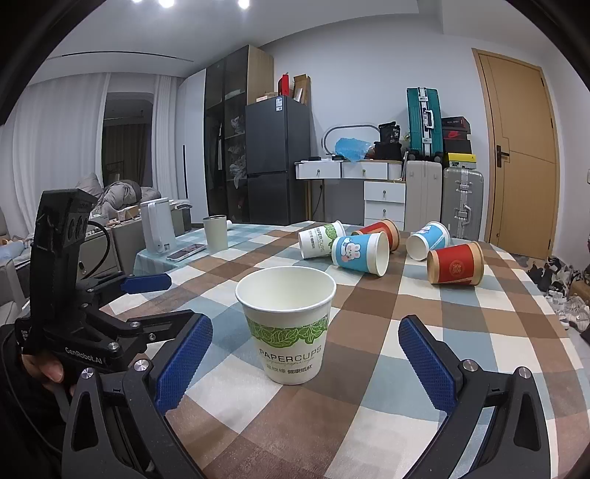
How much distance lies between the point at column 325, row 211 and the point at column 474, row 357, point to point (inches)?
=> 93.0 inches
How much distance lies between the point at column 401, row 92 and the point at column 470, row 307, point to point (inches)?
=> 96.0 inches
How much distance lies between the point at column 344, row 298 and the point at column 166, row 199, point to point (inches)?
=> 33.0 inches
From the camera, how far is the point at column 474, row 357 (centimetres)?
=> 16.8 centimetres
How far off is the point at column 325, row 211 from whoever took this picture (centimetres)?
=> 245.8 centimetres
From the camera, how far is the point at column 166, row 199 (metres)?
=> 0.784 metres
